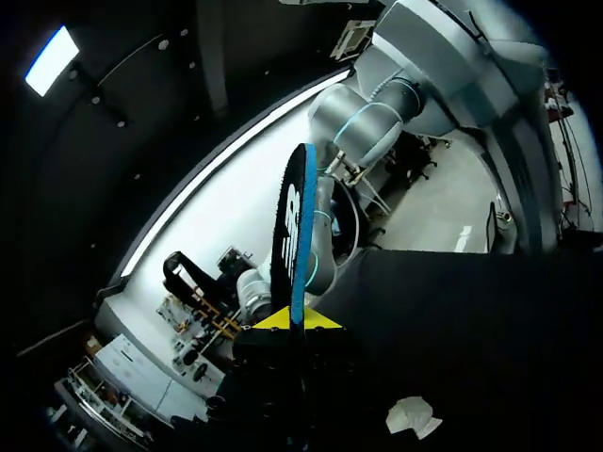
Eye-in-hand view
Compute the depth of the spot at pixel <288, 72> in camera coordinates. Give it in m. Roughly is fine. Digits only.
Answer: 3.0
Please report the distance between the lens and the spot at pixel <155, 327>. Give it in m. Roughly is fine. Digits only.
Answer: 2.6
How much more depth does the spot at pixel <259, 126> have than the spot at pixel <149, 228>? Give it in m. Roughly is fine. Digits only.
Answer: 0.5
